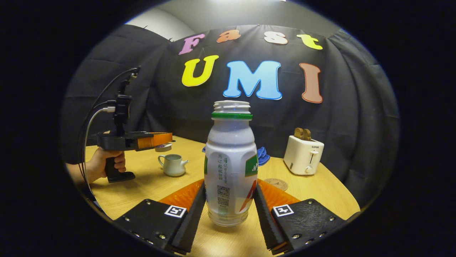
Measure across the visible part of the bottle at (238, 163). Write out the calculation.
True size ≈ 4.8 cm
Edge pixels: (204, 163), (258, 163)
Size in the image = 258 − 204 = 54 px
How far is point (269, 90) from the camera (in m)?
0.600
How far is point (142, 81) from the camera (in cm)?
67.9
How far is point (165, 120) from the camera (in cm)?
87.5
